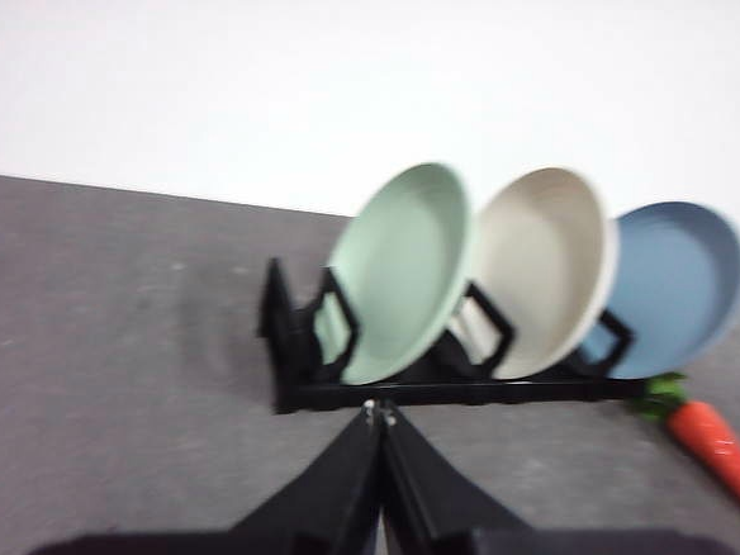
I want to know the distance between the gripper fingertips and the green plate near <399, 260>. Approx. 0.404 metres.
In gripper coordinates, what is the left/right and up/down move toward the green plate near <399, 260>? 0.017 metres right, 0.073 metres down.
